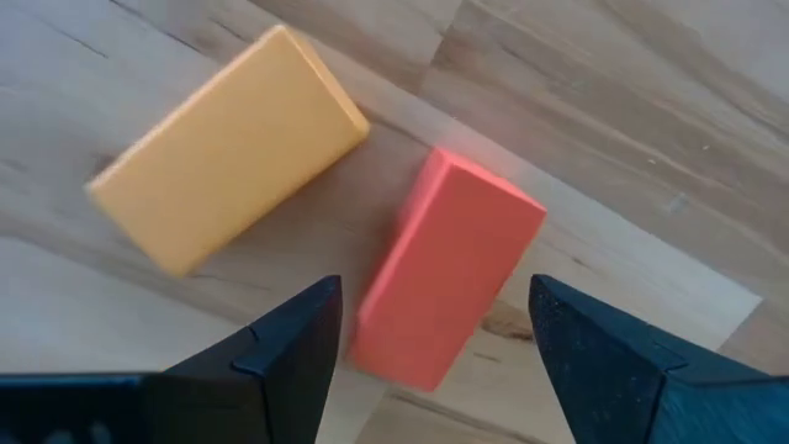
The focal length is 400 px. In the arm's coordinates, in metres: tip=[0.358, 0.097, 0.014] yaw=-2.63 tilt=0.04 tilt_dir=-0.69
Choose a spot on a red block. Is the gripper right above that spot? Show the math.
Red block: pixel (470, 217)
Where the gripper would land: (441, 290)
Offset right in the picture ~ 0.006 m
Offset up in the picture ~ 0.022 m
Picture right, in the arm's axes = (cos(yaw), sin(yaw)) = (cos(-2.63), sin(-2.63)) = (-0.872, -0.490)
Picture up, in the arm's axes = (-sin(yaw), cos(yaw)) = (0.490, -0.872)
Move = offset right * picture right + offset up * picture up = 0.006 * (-0.872, -0.490) + 0.022 * (0.490, -0.872) = (0.006, -0.022) m
Target = tip + move = (0.358, 0.097) + (0.006, -0.022) = (0.364, 0.075) m
Distance to move = sqrt(0.006**2 + (-0.022)**2) = 0.023 m
Lined up (within 0.02 m)? 0.023 >= 0.02, so no
